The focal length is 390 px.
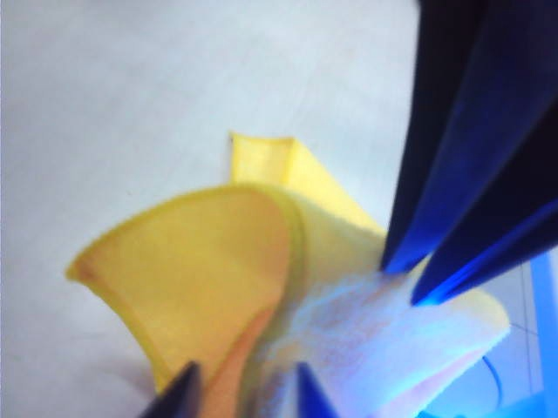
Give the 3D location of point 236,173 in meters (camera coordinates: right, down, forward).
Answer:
(-0.032, -0.023, 0.254)

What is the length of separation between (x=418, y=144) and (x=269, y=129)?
8.70 inches

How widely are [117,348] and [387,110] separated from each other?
0.282 meters

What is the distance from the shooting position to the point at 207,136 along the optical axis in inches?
10.63

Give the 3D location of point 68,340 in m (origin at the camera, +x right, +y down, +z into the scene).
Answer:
(-0.096, 0.058, 0.176)

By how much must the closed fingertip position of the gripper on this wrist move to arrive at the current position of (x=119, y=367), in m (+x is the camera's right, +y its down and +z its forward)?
(-0.065, 0.031, 0.081)

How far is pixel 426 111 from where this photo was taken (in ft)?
0.250

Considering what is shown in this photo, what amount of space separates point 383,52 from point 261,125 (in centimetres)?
19.1

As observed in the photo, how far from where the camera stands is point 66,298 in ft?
0.609

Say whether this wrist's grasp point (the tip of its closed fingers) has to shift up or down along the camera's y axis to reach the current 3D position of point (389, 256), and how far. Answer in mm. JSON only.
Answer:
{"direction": "up", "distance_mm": 27}

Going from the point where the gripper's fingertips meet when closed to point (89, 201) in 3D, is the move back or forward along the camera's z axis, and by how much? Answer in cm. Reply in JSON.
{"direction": "forward", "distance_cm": 12.3}

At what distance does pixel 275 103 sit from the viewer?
1.021 feet

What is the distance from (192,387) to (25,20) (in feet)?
1.027

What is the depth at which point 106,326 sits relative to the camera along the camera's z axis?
18.4cm

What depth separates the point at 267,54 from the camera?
34.5 cm

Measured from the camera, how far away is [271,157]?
0.271 m

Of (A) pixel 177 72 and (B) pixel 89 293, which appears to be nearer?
(B) pixel 89 293

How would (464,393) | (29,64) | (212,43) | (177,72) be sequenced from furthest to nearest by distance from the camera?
1. (212,43)
2. (177,72)
3. (29,64)
4. (464,393)

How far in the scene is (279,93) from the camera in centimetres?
31.9

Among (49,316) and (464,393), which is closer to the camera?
(49,316)

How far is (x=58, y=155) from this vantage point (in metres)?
0.228

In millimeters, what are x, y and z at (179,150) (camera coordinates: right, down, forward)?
(-69, -39, 256)

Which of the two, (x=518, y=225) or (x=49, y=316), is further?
(x=49, y=316)

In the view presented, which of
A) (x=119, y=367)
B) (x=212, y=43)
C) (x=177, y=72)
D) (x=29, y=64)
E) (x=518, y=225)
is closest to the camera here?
(x=518, y=225)

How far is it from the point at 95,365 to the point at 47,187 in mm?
101

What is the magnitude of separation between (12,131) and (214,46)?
0.167 m

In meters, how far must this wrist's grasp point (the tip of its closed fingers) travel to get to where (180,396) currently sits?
0.018
